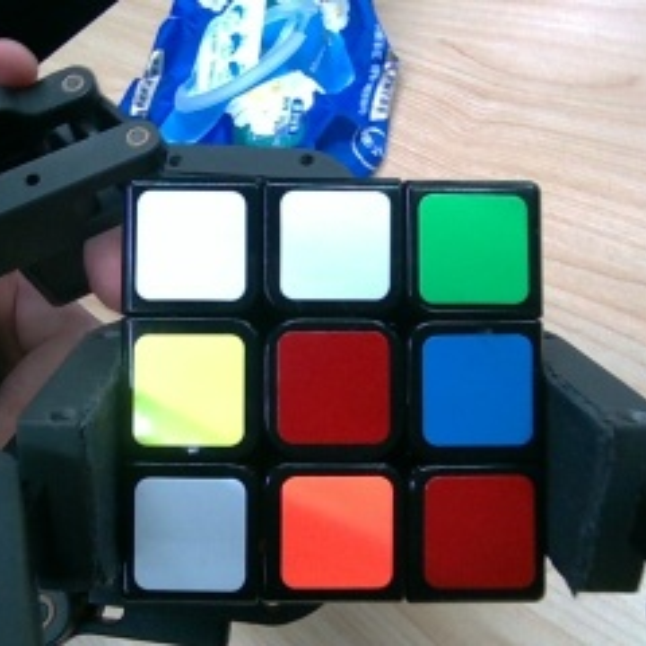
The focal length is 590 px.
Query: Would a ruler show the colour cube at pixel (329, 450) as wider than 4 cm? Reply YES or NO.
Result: YES.
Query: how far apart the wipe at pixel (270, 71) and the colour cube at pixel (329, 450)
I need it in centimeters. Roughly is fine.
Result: 24 cm.
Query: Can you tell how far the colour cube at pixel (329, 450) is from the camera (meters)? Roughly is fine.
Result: 0.08 m.
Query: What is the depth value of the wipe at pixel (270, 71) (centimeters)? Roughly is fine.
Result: 27 cm.
